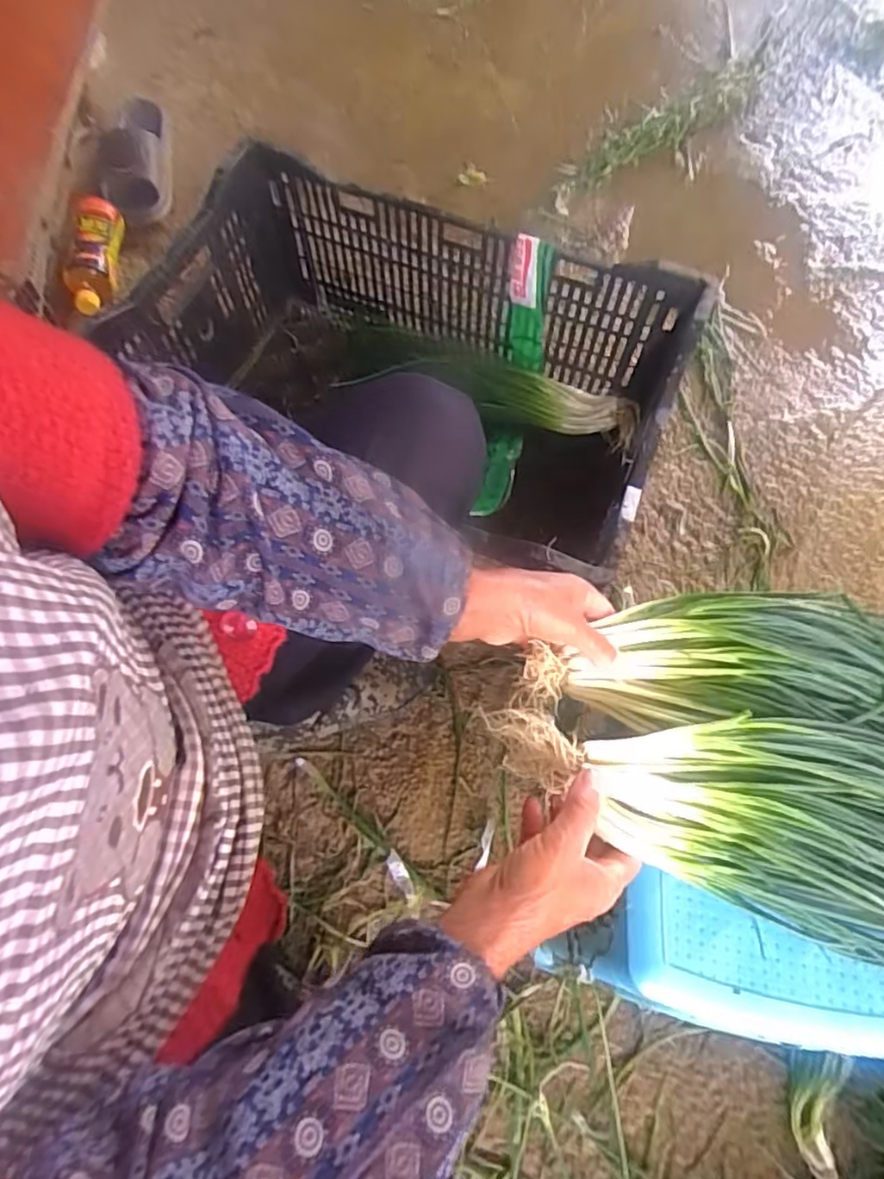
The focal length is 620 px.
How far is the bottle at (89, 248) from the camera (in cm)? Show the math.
Endpoints: (102, 198), (84, 316)
Physical span: about 18.8 cm
Apparent span = sqrt((102 - 84)^2 + (316 - 198)^2) = 119 px
Distance = focal length * physical span / apparent span = 620 * 18.8 / 119 = 97.9 cm
